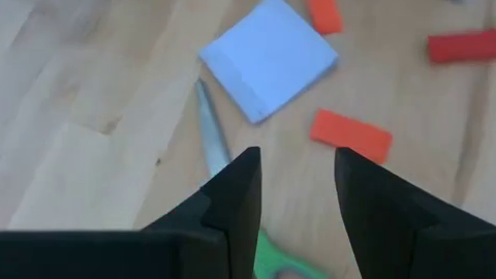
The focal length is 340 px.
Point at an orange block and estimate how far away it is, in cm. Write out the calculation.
Position in the image: (343, 132)
Endpoints: (314, 121), (389, 149)
Size in pixels = √((389 - 314)² + (149 - 121)²) = 80 px
Actual size ≈ 4.9 cm
Distance = focal length · actual size / size in pixels = 340 · 4.9 / 80 = 20.8 cm
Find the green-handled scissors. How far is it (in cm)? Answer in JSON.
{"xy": [274, 261], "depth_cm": 19.2}
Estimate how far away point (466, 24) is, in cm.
23.2
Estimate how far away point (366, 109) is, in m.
0.22
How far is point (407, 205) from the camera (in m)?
0.07
